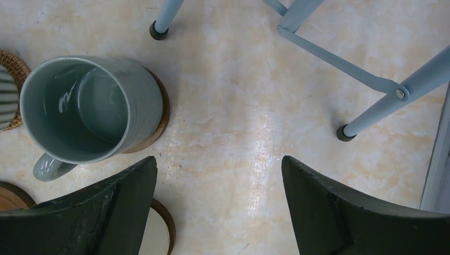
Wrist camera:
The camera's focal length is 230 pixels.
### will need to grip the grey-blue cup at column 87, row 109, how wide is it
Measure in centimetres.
about 8.5 cm

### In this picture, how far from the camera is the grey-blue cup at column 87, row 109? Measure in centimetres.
about 26.3 cm

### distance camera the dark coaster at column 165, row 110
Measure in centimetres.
about 27.4 cm

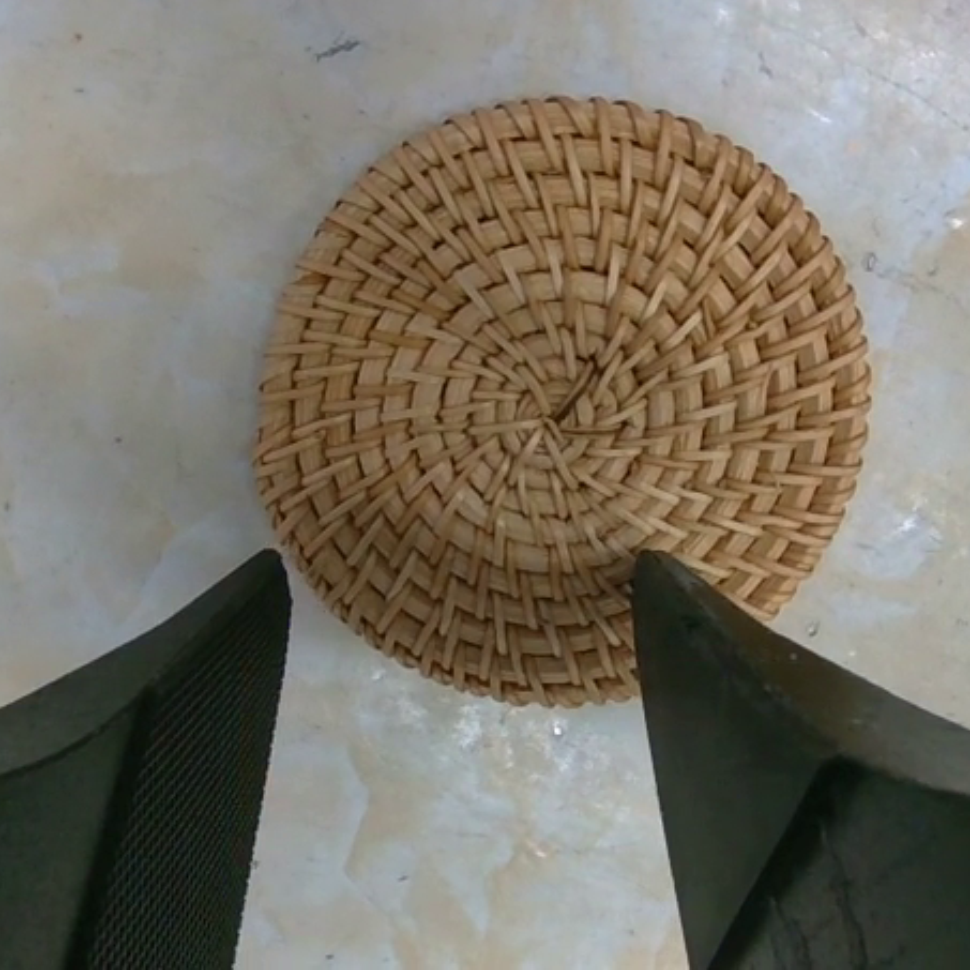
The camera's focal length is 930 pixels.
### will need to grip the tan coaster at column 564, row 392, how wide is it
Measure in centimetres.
about 9.6 cm

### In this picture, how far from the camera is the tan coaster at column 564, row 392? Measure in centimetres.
about 14.6 cm

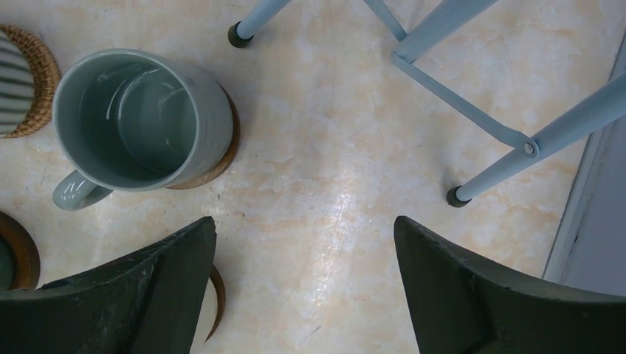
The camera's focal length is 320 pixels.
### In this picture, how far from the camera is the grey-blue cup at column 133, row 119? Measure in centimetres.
about 27.2 cm

